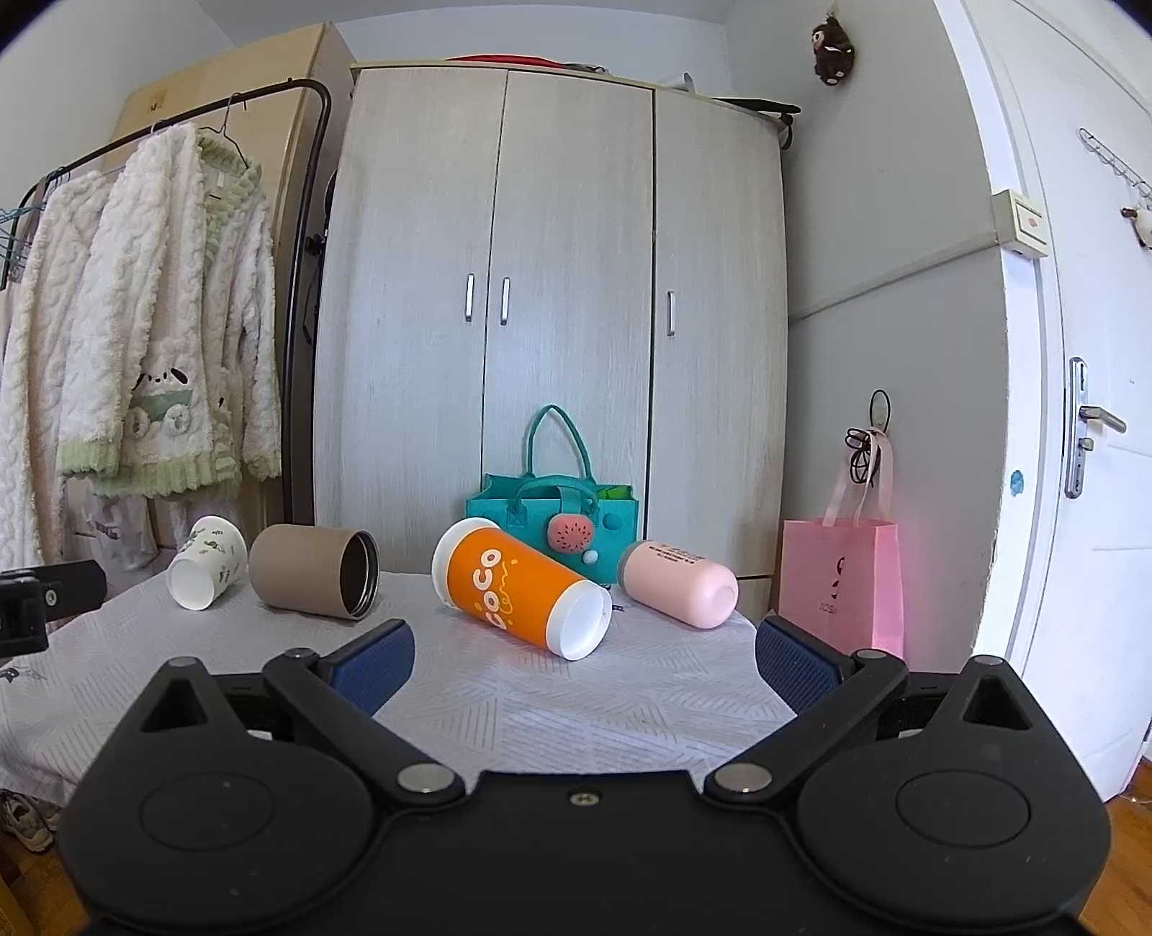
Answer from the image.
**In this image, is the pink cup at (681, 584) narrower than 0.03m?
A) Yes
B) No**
B

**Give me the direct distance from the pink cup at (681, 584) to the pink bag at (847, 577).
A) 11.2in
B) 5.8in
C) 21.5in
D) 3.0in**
C

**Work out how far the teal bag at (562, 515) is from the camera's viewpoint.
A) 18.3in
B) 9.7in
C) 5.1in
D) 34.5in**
D

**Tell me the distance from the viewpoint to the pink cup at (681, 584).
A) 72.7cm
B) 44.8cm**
B

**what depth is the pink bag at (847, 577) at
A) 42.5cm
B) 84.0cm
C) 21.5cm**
B

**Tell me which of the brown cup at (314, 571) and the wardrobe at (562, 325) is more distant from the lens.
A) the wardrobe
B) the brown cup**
A

